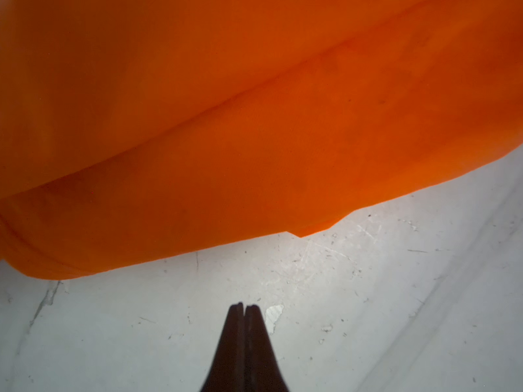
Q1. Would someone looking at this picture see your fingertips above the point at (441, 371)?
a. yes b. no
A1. a

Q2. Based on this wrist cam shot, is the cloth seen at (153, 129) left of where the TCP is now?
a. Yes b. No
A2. a

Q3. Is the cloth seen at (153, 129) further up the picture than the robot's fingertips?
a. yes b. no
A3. a

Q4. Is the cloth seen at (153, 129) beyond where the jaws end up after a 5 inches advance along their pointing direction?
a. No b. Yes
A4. a

